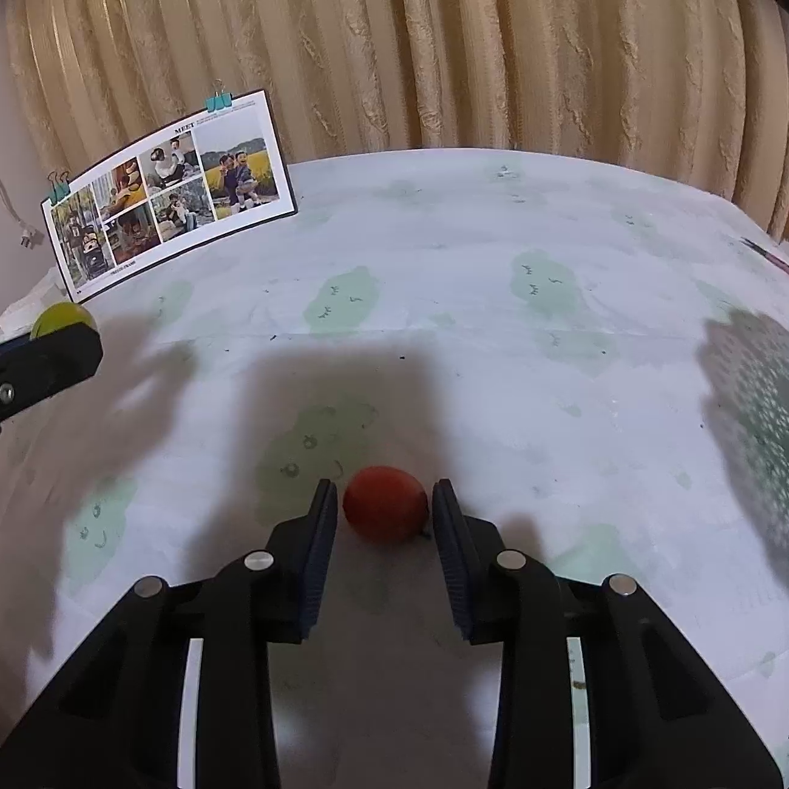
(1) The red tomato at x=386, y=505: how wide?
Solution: Close to 0.026 meters.
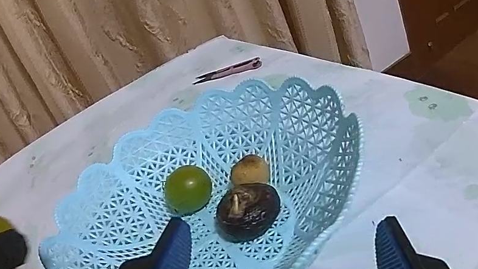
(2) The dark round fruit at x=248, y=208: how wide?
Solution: Close to 0.040 meters.
